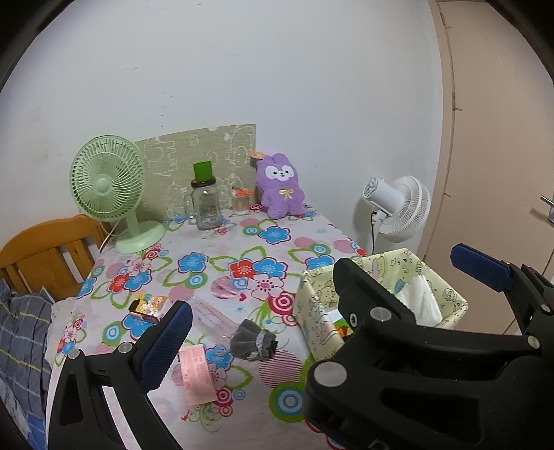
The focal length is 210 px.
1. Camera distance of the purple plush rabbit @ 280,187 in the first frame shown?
619 mm
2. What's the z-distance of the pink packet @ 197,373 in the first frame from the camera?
225 mm
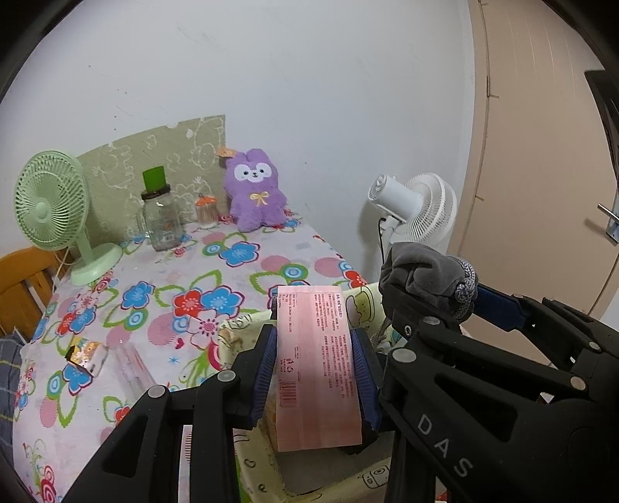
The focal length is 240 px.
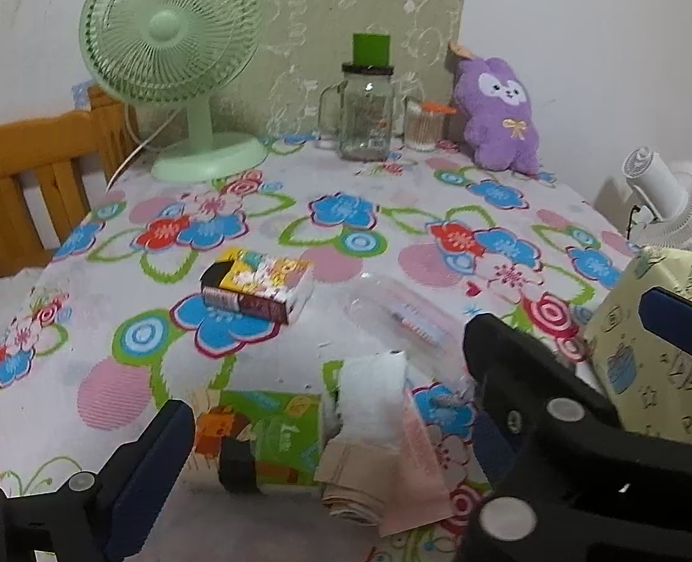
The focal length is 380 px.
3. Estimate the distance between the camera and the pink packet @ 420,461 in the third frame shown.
174 mm
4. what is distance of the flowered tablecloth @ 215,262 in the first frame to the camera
452 mm
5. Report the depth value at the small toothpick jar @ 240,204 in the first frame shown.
651 mm
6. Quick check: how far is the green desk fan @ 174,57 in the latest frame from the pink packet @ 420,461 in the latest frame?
426 mm
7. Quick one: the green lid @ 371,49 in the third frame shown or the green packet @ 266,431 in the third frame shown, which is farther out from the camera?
the green lid
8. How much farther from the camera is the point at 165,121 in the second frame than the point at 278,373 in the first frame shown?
182 mm
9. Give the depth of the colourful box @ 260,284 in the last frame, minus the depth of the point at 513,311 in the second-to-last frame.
166 mm
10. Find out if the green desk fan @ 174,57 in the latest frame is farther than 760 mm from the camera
no
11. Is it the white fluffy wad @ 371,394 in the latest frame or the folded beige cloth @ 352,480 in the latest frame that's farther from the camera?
the white fluffy wad
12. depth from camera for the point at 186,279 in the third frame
296 mm
